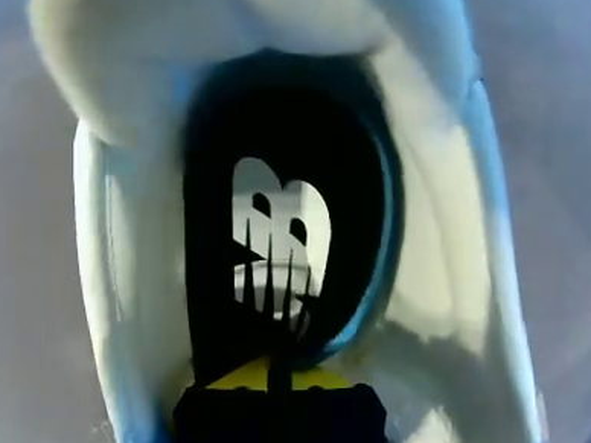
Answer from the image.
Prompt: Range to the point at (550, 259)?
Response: 13.3 cm

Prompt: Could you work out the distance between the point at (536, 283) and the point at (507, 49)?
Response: 12.6 cm

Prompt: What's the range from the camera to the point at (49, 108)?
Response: 13.3 cm

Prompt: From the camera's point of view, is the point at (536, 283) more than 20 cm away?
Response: No

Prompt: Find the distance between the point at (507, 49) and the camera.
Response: 12.7 cm

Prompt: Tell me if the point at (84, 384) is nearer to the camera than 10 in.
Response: Yes

